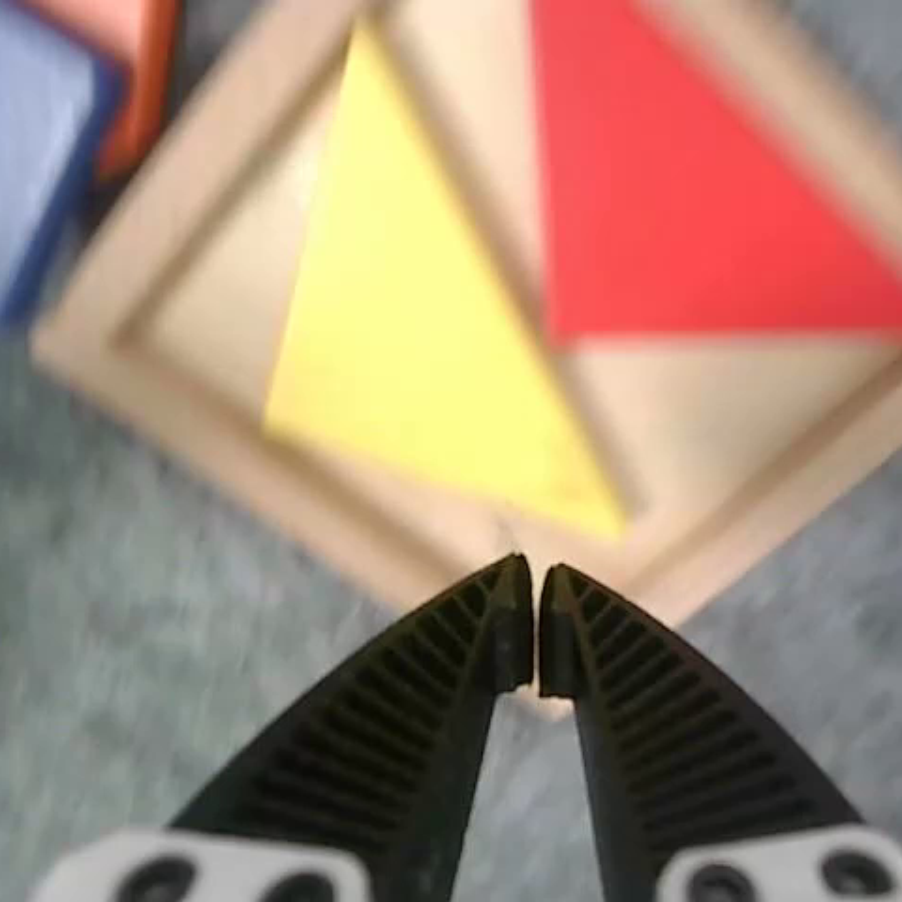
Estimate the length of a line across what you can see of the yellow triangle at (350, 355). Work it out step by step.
Real size ≈ 5.1 cm
Edge pixels: (267, 400), (499, 276)
Apparent size = √((499 − 267)² + (400 − 276)²) = 263 px
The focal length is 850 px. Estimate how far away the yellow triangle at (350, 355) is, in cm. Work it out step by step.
Depth = focal length × real size / apparent size = 850 × 5.1 / 263 = 16.5 cm
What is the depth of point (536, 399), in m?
0.158
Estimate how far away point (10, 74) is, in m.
0.132
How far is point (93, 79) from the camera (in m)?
0.131
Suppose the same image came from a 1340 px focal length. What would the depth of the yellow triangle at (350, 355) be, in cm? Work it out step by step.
Depth = focal length × real size / apparent size = 1340 × 5.1 / 263 = 26.0 cm
